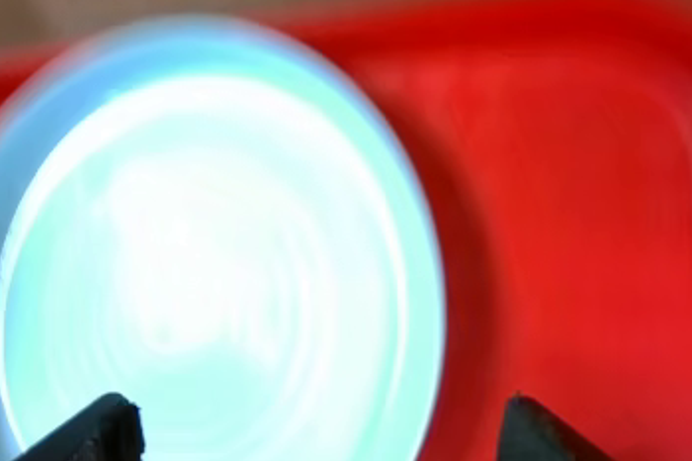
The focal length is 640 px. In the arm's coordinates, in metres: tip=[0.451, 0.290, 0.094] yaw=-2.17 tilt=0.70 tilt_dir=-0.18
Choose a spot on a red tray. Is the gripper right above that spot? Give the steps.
Red tray: pixel (580, 95)
Spot straight below the gripper: (420, 378)
Offset right in the picture ≈ 0.047 m
Offset up in the picture ≈ 0.080 m
Picture right, in the arm's axes = (cos(yaw), sin(yaw)) = (cos(-2.17), sin(-2.17)) = (-0.564, -0.826)
Picture up, in the arm's axes = (-sin(yaw), cos(yaw)) = (0.826, -0.564)
Move = offset right · picture right + offset up · picture up = 0.047 · (-0.564, -0.826) + 0.080 · (0.826, -0.564) = (0.040, -0.084) m
Target = tip + move = (0.451, 0.290) + (0.040, -0.084) = (0.491, 0.206) m
Length of the move = √(0.040² + (-0.084)²) = 0.093 m
Lined up (within 0.02 m)? 0.093 ≥ 0.02, so no
